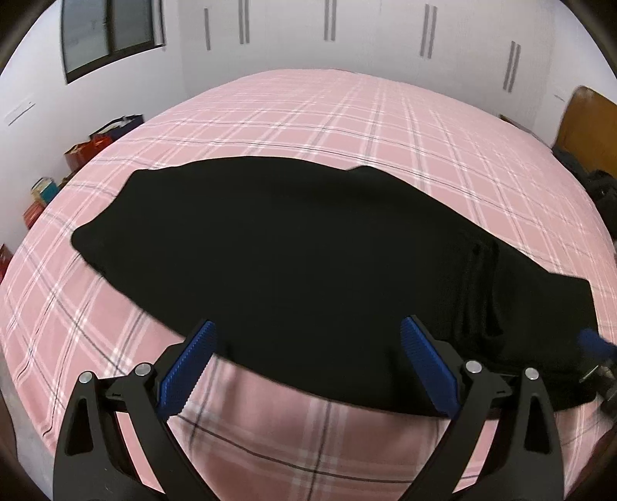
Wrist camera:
Query: How far away does pixel x=340, y=49 sit from the point where this was shot?
Result: It's 133.2 centimetres away.
Query: Depth estimate for pixel x=166, y=118, please.
Result: The camera is 48.6 centimetres from pixel x=166, y=118.
Query: Distance of pixel x=149, y=270 from camera < 10 centimetres? Reply YES or NO.
Result: NO
Query: does pixel x=214, y=74 sit closer to the lens than pixel x=390, y=136 does
Reply YES or NO.
Result: NO
Query: depth of pixel x=254, y=433
Result: Its depth is about 10.7 centimetres.
Query: Determine whether pixel x=341, y=368 is positioned at a distance of less than 23 centimetres from the camera. Reply YES or NO.
Result: YES
